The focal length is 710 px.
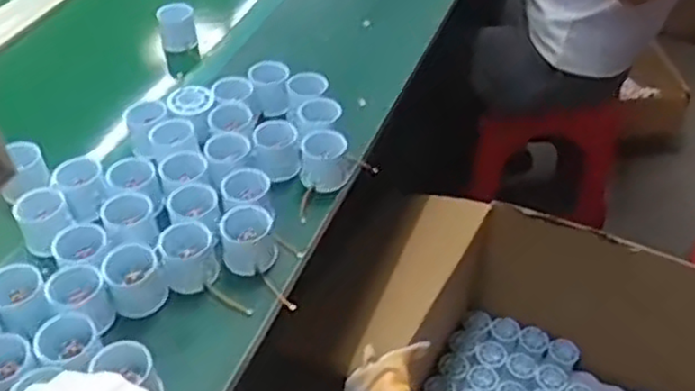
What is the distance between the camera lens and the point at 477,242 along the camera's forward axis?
4.424 ft

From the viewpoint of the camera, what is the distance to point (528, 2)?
1.518 metres

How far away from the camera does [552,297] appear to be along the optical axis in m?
1.362

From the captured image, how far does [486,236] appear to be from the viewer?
131.5 cm

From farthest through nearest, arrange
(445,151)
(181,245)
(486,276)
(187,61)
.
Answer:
(445,151)
(486,276)
(187,61)
(181,245)

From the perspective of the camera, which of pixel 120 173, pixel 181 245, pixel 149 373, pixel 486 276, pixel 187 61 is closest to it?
pixel 149 373

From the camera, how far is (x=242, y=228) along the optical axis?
0.733 meters

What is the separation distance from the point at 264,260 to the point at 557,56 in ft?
2.957

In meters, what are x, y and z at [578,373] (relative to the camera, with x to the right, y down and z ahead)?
(0.448, 0.345, 1.381)

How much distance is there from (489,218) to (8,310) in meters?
0.830

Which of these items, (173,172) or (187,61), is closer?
(173,172)

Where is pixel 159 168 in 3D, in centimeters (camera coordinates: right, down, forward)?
(-21.0, -3.1, 79.7)

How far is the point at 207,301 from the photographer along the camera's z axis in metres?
0.712

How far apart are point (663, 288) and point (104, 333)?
932 millimetres

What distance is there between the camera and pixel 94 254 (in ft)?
2.332

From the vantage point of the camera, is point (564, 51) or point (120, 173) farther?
point (564, 51)

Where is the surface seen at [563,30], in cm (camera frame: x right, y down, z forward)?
(41.6, -31.9, 137.3)

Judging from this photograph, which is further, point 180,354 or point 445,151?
point 445,151

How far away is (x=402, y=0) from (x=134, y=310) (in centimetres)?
84.0

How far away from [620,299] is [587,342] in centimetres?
16.0

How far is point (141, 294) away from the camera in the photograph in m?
0.705

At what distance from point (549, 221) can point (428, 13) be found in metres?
0.445

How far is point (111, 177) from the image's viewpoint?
2.602 ft
